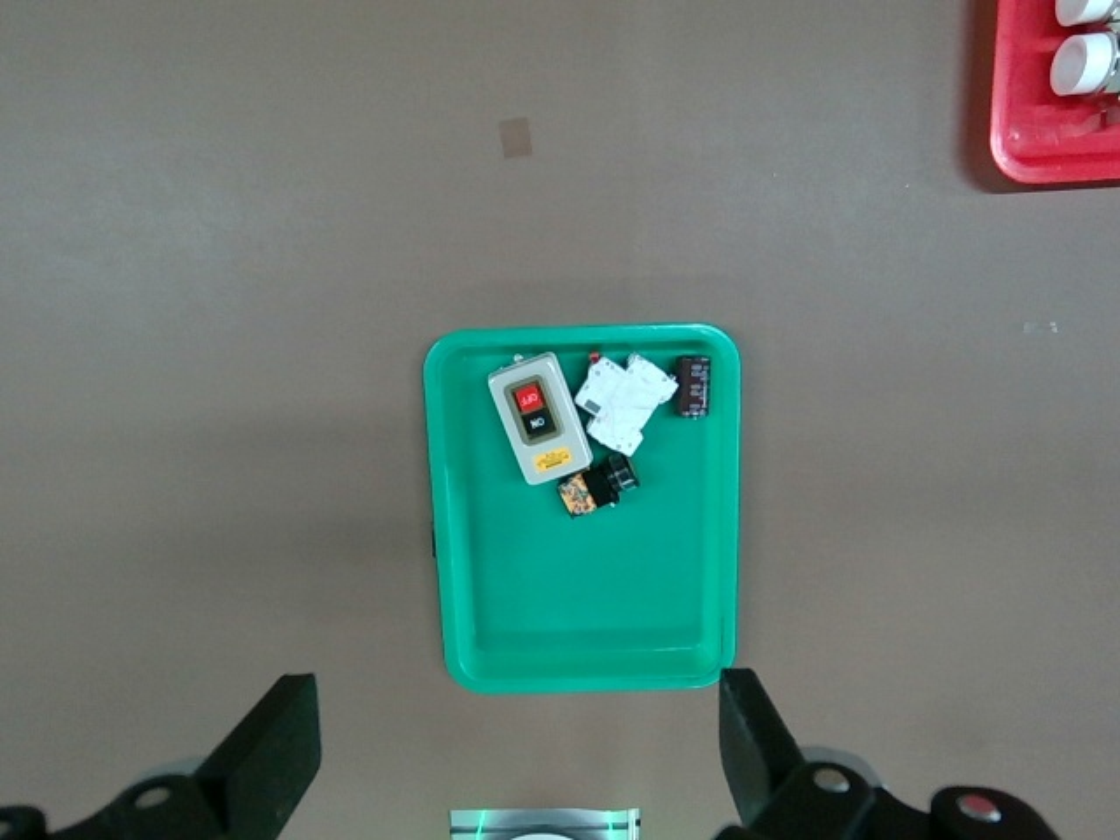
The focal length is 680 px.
The green tray at (613, 599) is roughly 264 mm across.
The actual distance between the green tray at (613, 599) and the red tray at (1052, 139) is close to 529 mm.
